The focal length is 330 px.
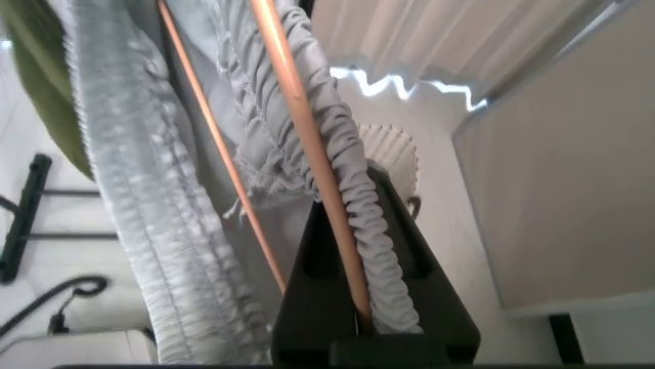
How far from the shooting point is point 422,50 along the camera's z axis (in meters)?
1.434

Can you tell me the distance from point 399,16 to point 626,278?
112.8 centimetres

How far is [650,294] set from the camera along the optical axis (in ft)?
2.806

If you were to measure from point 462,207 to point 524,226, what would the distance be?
0.889ft

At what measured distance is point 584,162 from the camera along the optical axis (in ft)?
3.359

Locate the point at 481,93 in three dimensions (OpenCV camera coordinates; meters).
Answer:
(0.799, -0.461, 1.672)

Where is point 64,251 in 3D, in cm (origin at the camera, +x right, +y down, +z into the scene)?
(-79.2, 20.6, 98.4)

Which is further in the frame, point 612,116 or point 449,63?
point 449,63

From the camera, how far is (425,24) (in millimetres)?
1315

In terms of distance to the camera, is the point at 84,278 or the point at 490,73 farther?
the point at 490,73

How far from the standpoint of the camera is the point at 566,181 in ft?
3.520

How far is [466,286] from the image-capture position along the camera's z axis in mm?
1267

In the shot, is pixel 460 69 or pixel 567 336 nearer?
pixel 567 336

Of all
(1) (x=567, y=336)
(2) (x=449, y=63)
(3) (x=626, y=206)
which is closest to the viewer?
(3) (x=626, y=206)

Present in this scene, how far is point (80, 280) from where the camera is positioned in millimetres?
963

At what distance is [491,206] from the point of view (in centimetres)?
134.4

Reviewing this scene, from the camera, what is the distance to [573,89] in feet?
3.532

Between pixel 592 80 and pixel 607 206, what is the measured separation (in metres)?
0.399

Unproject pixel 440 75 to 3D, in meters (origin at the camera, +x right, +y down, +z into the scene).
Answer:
(0.566, -0.534, 1.610)

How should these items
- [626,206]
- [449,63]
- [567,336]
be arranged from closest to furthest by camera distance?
[626,206]
[567,336]
[449,63]

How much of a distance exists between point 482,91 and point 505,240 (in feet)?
2.623

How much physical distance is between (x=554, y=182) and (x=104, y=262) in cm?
148.8

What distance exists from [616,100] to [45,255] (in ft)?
5.768
